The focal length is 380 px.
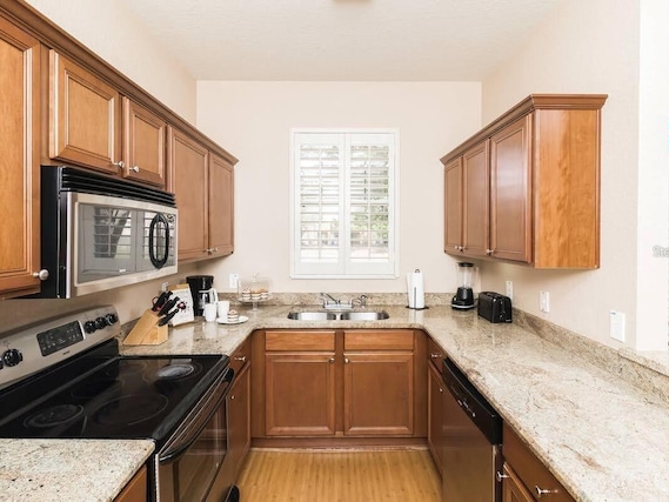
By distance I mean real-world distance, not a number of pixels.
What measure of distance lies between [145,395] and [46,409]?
30 centimetres

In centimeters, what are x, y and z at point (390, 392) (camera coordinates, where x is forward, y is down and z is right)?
(261, 96, 38)

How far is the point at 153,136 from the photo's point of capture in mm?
1884

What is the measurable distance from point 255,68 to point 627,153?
2.47m

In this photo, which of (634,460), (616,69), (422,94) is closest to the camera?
(634,460)

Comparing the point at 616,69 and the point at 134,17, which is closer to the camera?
the point at 616,69

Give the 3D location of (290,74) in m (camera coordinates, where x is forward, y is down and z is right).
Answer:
(3.03, -1.39, -0.34)

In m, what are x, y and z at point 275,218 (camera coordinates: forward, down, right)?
(3.22, -0.28, -0.49)

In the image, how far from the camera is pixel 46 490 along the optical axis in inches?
34.3

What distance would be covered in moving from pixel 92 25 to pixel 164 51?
79 centimetres

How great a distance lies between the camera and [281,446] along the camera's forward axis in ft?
8.75

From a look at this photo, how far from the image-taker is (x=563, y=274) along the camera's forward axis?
200 centimetres

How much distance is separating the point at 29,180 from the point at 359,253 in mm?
2378

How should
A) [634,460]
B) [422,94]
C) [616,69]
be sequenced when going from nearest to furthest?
[634,460] → [616,69] → [422,94]

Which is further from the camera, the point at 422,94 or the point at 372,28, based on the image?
the point at 422,94

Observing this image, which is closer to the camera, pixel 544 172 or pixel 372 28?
pixel 544 172

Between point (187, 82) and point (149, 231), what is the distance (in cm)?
192

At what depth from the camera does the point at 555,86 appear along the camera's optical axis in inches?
82.1

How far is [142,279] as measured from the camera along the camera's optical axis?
156 cm

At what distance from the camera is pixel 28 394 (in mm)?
1323

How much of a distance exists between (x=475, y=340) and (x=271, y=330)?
51.8 inches

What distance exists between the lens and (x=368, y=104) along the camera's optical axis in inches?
125

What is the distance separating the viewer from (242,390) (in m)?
2.28
